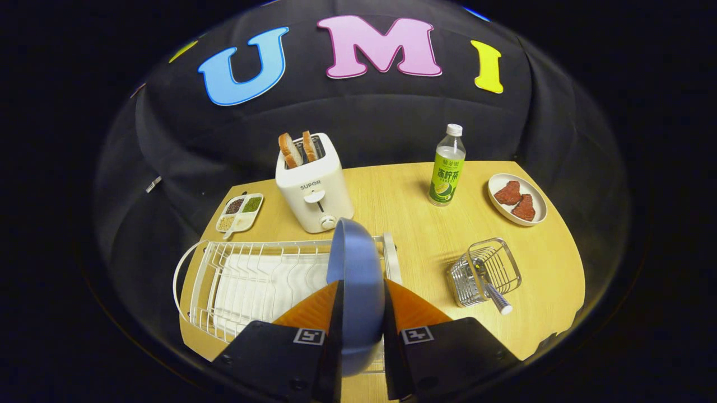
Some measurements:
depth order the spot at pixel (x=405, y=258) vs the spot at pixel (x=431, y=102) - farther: spot at pixel (x=431, y=102)
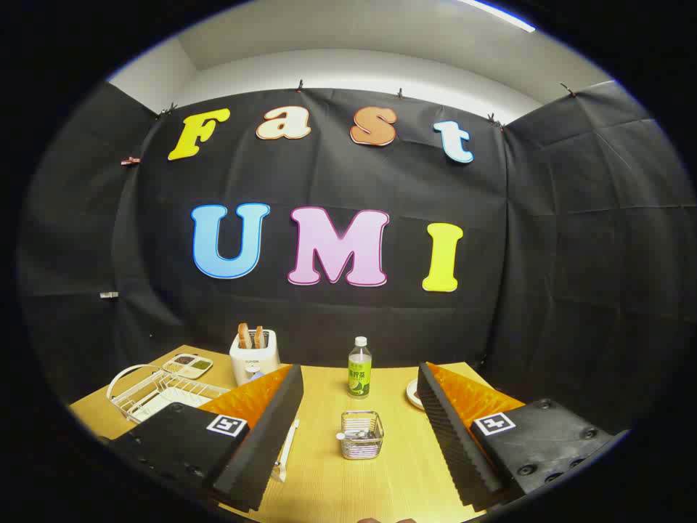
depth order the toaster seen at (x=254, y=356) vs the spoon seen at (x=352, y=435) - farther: toaster
